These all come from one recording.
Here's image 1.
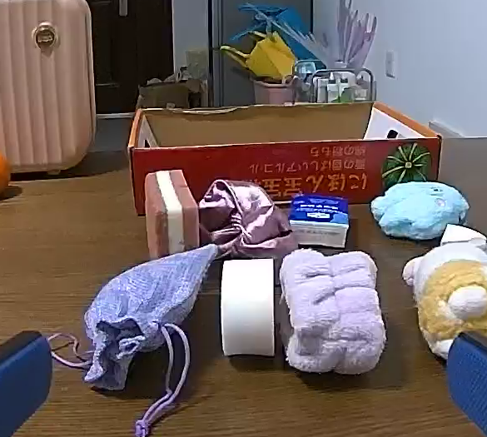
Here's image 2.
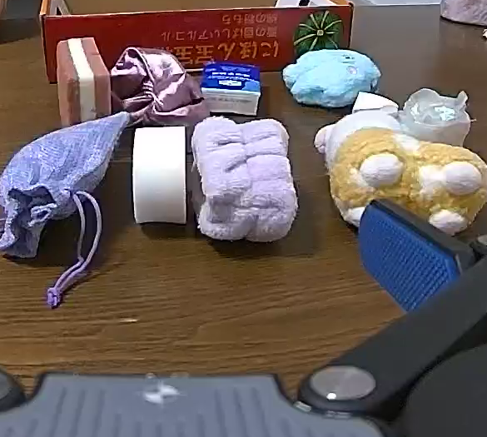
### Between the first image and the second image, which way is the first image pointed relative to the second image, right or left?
left

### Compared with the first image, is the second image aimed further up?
no

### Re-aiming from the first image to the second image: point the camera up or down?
down

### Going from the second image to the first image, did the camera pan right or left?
left

